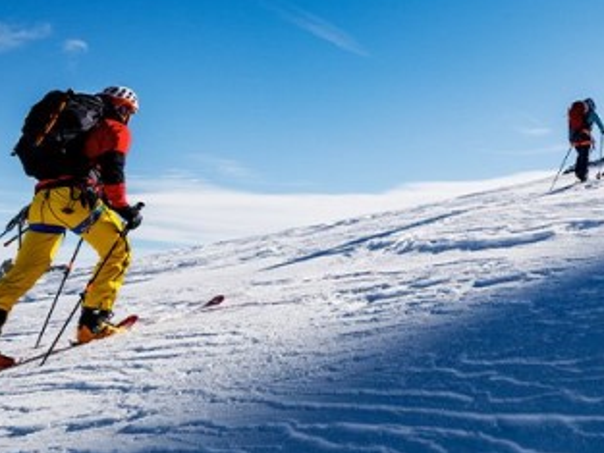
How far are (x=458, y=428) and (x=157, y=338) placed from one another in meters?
3.76

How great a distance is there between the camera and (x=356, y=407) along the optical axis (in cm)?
343

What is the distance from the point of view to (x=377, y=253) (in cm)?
983

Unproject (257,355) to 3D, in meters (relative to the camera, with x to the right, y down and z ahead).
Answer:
(-0.30, 0.89, 4.75)

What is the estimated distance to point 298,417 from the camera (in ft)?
11.3

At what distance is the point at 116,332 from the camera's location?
275 inches

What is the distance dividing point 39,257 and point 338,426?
3.94 meters

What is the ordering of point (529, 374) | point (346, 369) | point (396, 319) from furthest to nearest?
point (396, 319) → point (346, 369) → point (529, 374)

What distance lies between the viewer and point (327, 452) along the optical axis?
9.78 feet

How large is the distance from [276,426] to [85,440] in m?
1.01

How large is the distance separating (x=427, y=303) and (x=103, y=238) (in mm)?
3221

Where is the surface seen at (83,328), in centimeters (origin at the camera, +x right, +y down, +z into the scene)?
(-211, 99, 680)

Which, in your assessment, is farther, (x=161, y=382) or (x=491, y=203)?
(x=491, y=203)

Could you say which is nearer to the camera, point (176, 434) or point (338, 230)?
point (176, 434)

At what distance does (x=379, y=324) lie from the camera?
5038 millimetres

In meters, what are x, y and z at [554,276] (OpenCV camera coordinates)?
(2.14, 0.43, 5.58)

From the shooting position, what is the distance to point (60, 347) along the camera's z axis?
22.5ft

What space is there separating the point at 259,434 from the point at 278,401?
425 mm

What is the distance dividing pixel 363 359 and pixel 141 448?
1.45m

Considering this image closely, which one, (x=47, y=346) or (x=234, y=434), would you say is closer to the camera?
(x=234, y=434)

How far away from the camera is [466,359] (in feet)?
12.6

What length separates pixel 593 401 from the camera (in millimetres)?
2998

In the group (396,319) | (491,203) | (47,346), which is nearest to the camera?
(396,319)
